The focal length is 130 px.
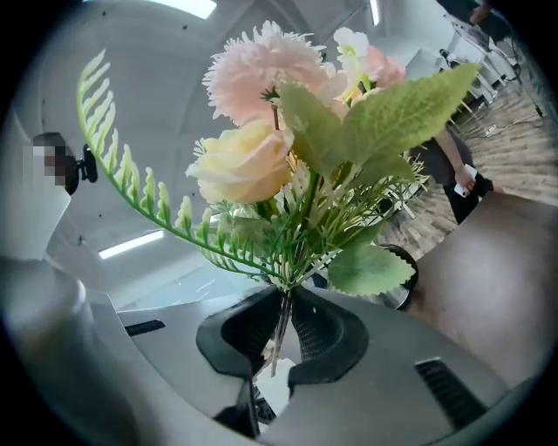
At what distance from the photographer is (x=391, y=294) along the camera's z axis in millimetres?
306

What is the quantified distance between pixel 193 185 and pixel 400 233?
171.35 inches

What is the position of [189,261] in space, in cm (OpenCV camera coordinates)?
(-249.9, 102.5, 292.4)

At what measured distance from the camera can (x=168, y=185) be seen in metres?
2.18

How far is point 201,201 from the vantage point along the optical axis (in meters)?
3.08

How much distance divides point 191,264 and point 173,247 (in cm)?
66.4

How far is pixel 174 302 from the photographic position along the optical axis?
2.14 metres

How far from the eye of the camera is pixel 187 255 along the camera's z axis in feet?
9.76

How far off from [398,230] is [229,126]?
3.85m

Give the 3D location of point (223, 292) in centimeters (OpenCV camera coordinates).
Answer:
(-158.3, 178.5, 296.5)

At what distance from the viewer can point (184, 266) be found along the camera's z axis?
2.77 m

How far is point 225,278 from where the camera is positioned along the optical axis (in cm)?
323.7

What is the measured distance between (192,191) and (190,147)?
1094mm

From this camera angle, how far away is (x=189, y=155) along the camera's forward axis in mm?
2109

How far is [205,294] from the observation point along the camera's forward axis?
266.6cm

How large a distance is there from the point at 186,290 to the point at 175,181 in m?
2.47

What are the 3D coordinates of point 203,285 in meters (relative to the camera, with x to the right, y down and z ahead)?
(-2.037, 1.562, 2.792)
